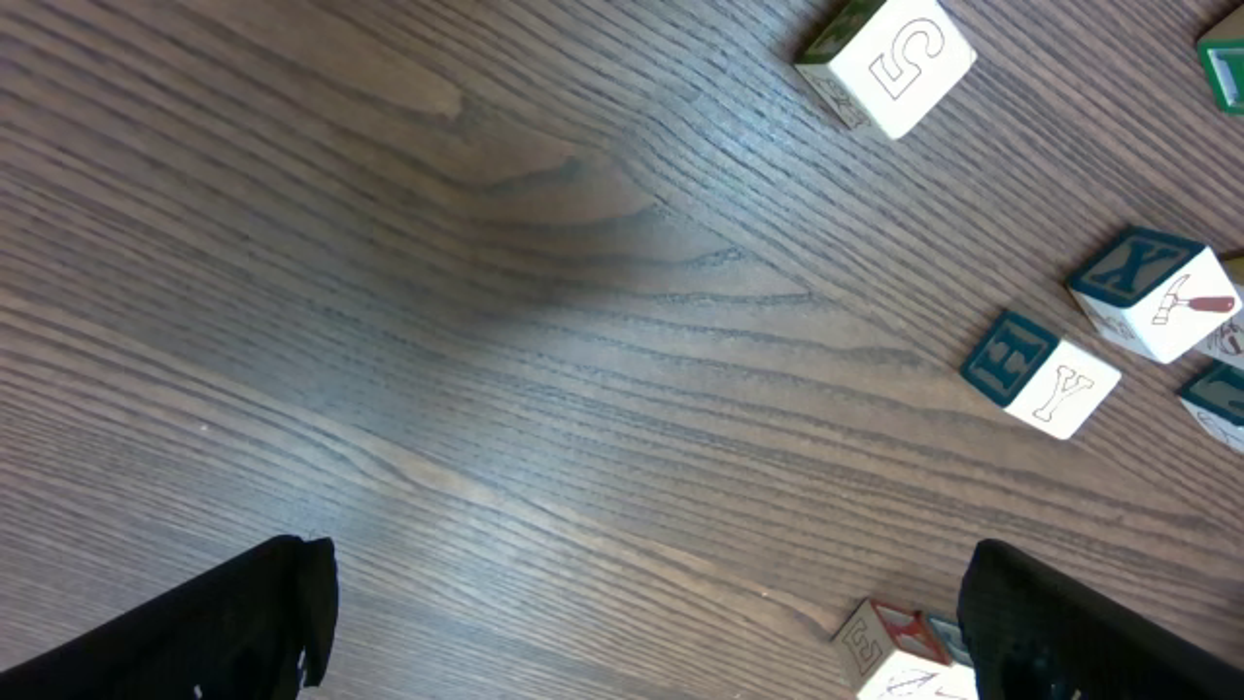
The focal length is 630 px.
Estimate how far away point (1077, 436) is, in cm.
26.2
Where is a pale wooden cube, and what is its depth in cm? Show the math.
Pixel: (1155, 294)
Edge pixels: (1115, 241), (1197, 343)
Span in pixels = sqrt((1197 - 1115)^2 + (343 - 241)^2) = 131 px
Real span: about 4.2 cm
Depth = focal length * real span / span in pixels = 630 * 4.2 / 131 = 20.2 cm
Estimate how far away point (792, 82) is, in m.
0.194
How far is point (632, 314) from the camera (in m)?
0.219
